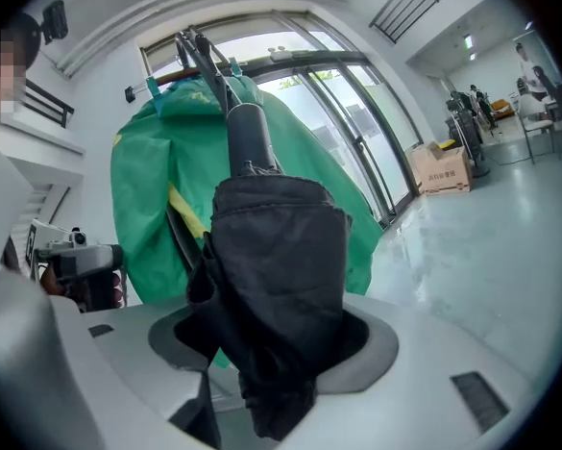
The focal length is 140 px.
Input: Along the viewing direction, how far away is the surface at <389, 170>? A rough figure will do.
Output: Roughly 176 centimeters
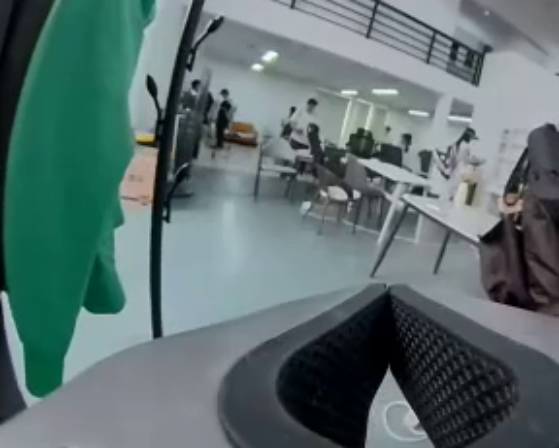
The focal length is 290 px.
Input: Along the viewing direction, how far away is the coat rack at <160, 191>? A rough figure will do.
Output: Roughly 58 centimeters
